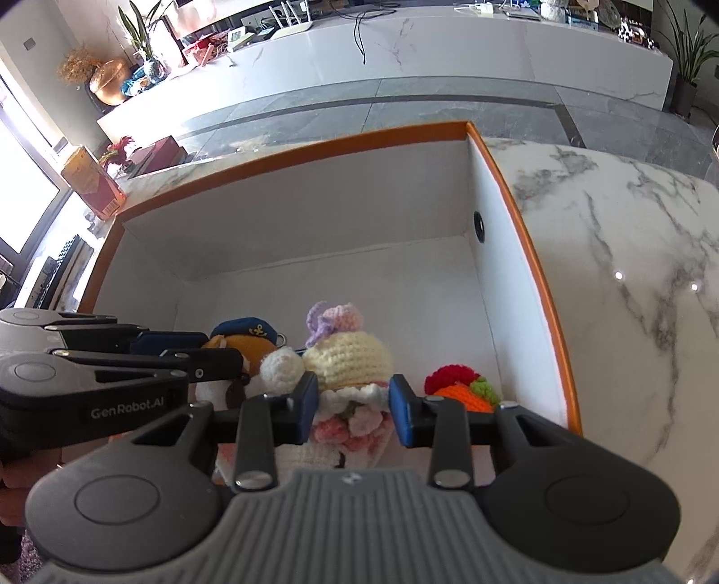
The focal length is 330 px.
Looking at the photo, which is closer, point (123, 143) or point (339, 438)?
point (339, 438)

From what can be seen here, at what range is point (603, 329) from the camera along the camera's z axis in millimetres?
213

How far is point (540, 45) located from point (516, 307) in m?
1.508

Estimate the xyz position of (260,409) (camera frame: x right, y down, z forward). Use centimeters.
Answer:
(-2.6, 3.0, 8.8)

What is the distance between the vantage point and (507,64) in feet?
3.537

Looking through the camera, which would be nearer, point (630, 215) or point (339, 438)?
point (339, 438)

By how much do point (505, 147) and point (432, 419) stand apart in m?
0.354

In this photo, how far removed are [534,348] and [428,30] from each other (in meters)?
1.494

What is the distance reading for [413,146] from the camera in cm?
20.7

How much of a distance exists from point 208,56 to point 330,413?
1.967 meters

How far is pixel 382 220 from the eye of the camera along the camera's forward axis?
0.272 meters

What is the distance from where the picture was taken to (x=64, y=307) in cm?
39.7

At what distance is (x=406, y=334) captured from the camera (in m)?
0.250

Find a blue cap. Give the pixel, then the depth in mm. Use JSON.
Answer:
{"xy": [246, 327], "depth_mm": 216}

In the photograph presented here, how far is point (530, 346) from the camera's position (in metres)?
0.144

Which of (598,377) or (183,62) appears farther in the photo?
(183,62)

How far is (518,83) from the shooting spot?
111.4 cm

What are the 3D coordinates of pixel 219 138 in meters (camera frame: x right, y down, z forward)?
(-0.642, -0.784, 1.378)
